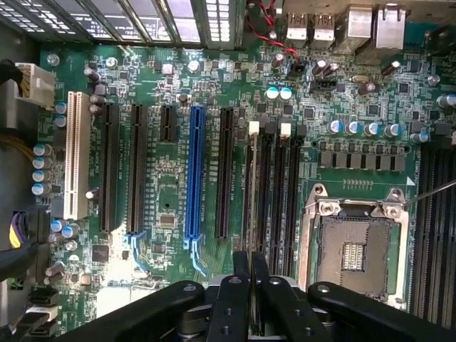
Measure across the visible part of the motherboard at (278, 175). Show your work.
True span ≈ 26.8 cm
Endpoints: (41, 189), (419, 168)
Span in pixels = sqrt((419 - 41)^2 + (189 - 168)^2) = 379 px
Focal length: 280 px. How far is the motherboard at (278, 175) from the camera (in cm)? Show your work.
Distance from the camera = focal length * true span / span in pixels = 280 * 26.8 / 379 = 19.8 cm
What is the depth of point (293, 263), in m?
0.201
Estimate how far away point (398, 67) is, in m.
0.187
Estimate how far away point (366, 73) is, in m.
0.197
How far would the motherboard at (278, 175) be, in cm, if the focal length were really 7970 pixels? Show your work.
Distance from the camera = focal length * true span / span in pixels = 7970 * 26.8 / 379 = 563.6 cm
